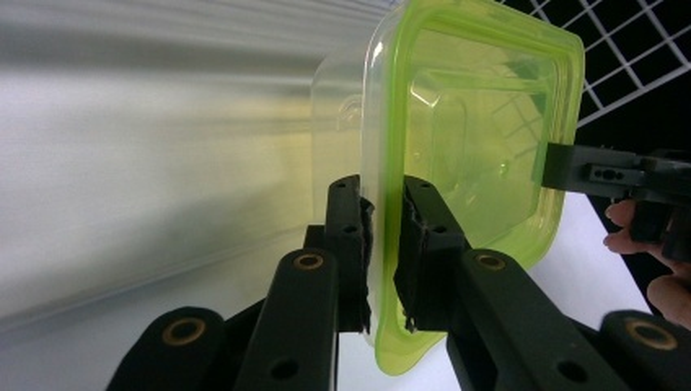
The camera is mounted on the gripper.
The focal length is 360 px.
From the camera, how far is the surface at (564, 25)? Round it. The surface at (564, 25) sits about 11 in away.
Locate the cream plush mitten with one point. There isn't a cream plush mitten in this view.
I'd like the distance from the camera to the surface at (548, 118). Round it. Roughly 8 in.
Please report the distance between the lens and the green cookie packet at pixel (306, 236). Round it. The camera can't see the green cookie packet from here.
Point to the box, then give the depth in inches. (476, 139), 7 in
